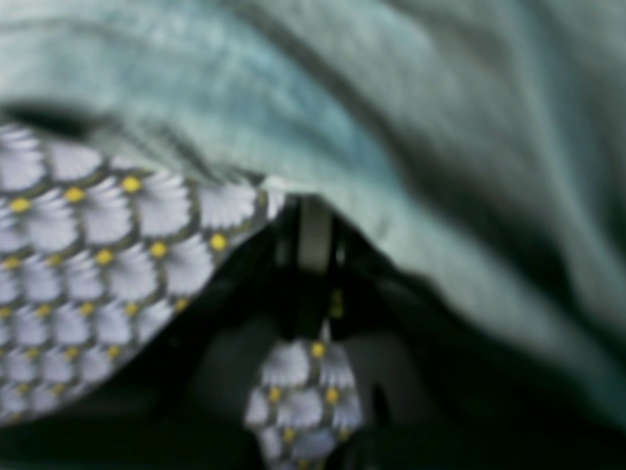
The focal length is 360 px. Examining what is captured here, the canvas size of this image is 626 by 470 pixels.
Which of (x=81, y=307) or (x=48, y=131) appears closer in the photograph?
(x=48, y=131)

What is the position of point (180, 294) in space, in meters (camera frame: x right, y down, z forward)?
(-0.057, 0.025, 0.151)

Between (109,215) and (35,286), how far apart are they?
0.07 m

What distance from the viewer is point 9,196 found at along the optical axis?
0.493ft

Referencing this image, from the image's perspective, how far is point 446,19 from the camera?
0.321ft

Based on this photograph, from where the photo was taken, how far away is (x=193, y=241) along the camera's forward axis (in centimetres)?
13.9

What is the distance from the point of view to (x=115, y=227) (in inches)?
5.68

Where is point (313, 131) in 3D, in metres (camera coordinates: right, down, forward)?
(0.000, -0.033, 0.115)

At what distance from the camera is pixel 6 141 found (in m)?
0.14

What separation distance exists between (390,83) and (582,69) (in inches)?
2.04

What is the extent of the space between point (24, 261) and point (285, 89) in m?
0.15

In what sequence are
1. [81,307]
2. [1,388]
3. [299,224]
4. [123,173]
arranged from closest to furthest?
[299,224] → [123,173] → [81,307] → [1,388]

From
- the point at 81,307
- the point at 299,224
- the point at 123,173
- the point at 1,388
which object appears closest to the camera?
the point at 299,224

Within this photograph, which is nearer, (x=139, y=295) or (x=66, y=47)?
(x=66, y=47)

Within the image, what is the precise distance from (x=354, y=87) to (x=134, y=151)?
0.08 m

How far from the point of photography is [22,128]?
0.14 meters

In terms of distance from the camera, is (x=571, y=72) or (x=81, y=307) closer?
(x=571, y=72)

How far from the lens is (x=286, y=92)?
4.41 inches

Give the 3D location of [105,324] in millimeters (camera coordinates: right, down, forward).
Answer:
(-101, 43, 170)

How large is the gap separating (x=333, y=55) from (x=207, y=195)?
0.06 metres

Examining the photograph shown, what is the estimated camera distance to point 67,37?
0.383ft

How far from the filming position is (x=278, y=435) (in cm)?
17.8

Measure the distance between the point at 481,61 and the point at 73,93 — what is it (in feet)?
0.44
